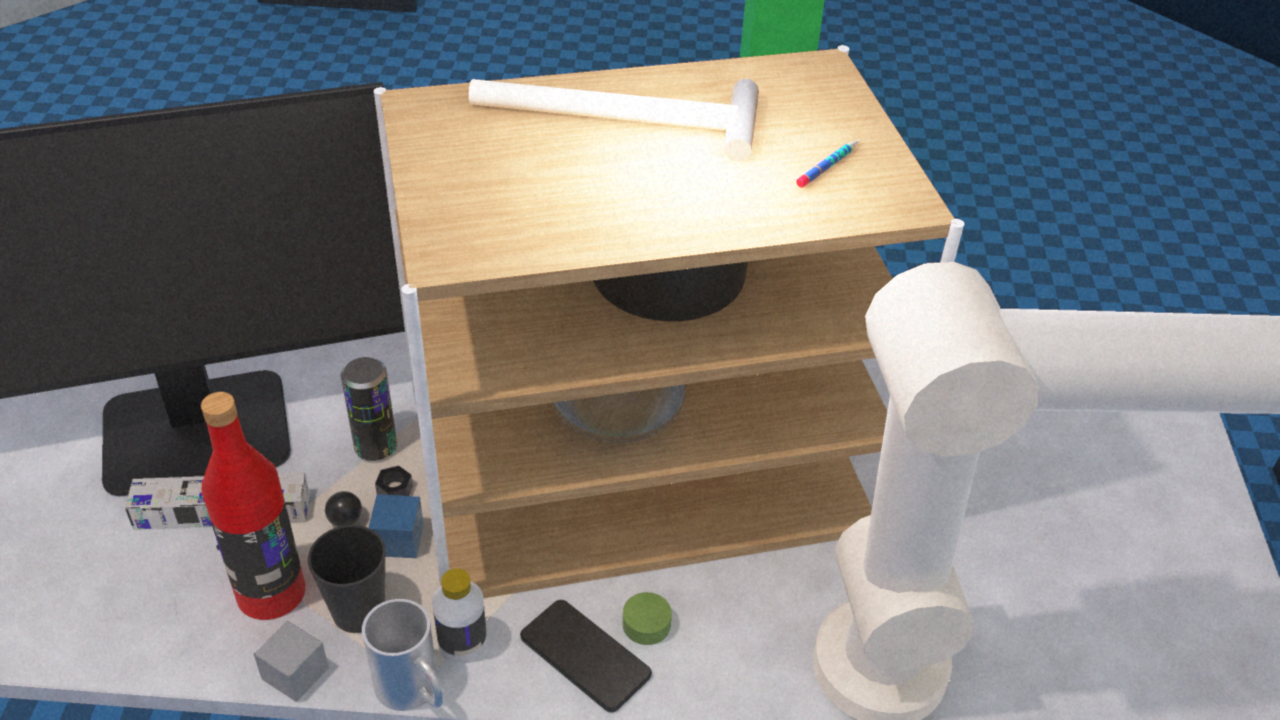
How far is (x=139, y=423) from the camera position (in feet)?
5.197

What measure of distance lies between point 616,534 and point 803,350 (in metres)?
0.348

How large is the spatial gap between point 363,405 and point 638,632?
0.419 meters

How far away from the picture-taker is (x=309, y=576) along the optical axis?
1.437 m

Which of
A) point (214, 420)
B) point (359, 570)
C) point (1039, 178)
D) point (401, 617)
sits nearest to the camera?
point (214, 420)

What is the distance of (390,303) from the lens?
1530mm

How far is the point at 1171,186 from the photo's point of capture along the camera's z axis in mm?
3592

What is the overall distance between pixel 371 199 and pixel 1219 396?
886mm

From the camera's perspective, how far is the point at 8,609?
1.393 meters

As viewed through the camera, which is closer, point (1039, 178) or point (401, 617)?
point (401, 617)

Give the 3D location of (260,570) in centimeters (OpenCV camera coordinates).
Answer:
(-39.7, 22.0, 133.4)

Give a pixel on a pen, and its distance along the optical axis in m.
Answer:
[825,164], 1.233 m

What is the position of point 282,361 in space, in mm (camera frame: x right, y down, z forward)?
(-473, 2, 1686)

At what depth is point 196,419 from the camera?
62.26 inches

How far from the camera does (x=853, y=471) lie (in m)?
1.556

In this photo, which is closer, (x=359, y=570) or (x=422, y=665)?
(x=422, y=665)

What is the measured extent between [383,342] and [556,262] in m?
0.653

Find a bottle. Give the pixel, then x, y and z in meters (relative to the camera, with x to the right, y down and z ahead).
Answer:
(459,617), at (-0.185, 0.264, 1.307)

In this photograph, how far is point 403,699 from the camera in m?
1.304
